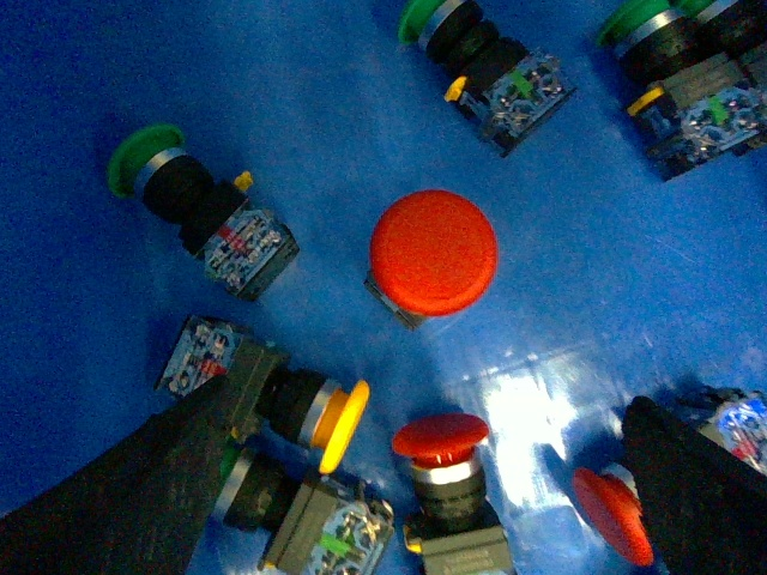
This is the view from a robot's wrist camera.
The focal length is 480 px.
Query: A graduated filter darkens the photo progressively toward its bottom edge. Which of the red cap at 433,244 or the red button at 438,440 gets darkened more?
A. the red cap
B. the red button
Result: B.
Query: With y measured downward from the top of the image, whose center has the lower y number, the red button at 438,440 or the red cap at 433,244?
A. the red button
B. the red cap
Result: B.
